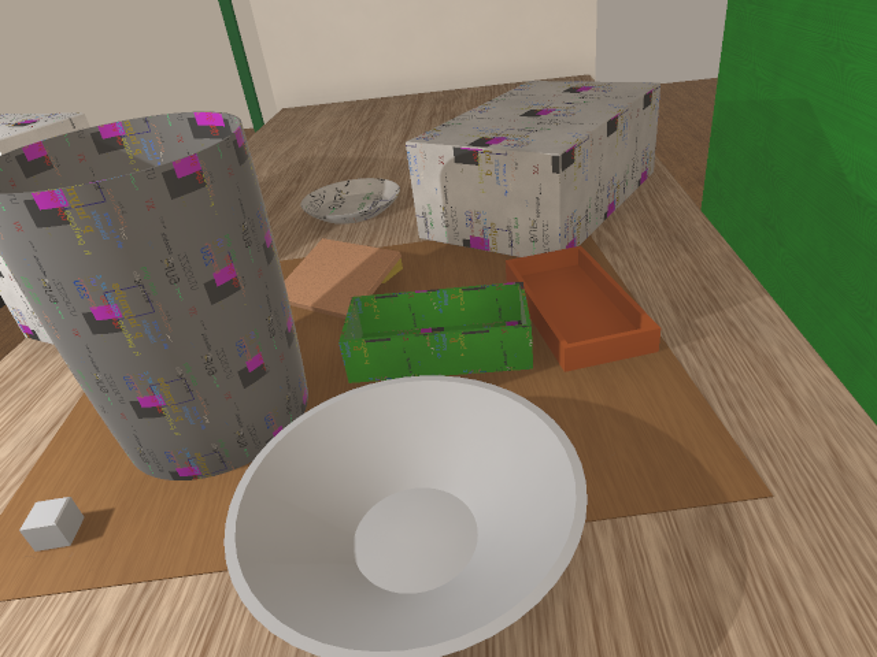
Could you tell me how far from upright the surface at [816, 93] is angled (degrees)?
0

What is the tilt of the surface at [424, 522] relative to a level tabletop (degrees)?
0

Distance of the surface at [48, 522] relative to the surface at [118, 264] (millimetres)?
153

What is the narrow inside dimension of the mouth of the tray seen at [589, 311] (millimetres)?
60

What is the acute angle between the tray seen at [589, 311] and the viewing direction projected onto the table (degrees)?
7

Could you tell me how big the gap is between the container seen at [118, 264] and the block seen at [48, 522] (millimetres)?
38

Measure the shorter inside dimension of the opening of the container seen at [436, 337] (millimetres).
56

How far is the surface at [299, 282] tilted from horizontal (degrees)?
15

